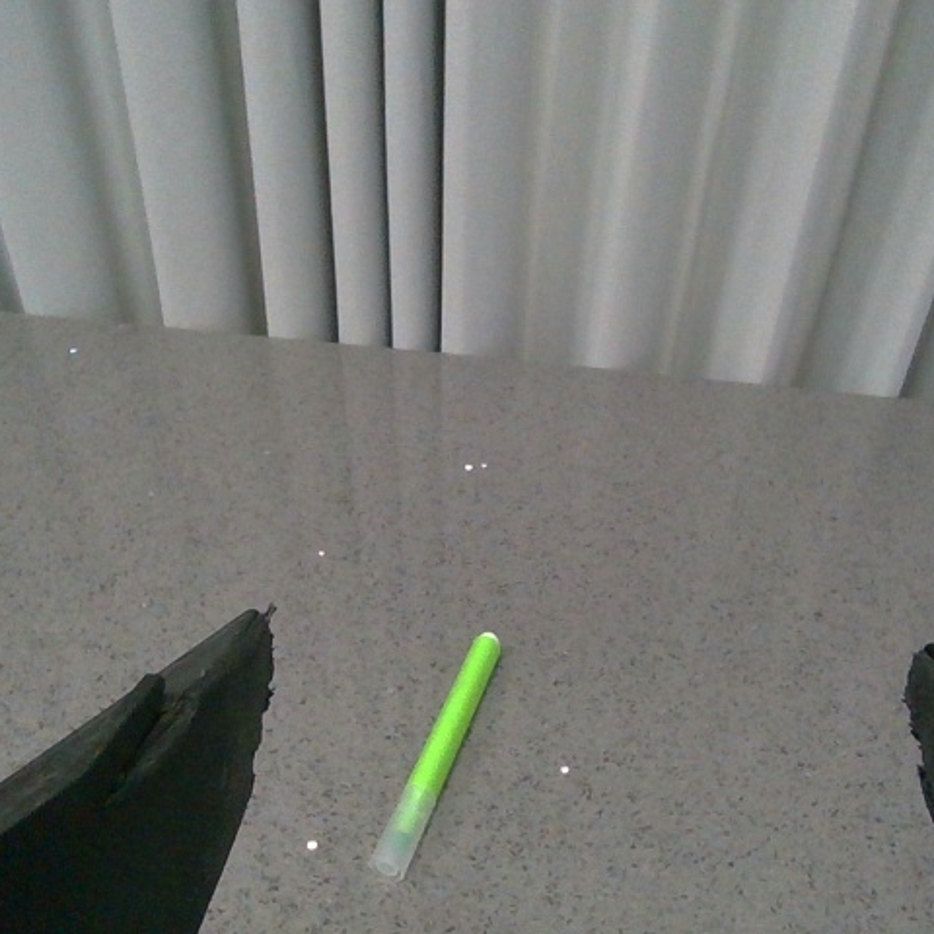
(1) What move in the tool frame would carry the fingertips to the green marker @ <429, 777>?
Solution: left: 4.7 centimeters; down: 21.1 centimeters; forward: 14.9 centimeters
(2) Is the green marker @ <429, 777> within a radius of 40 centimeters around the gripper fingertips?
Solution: yes
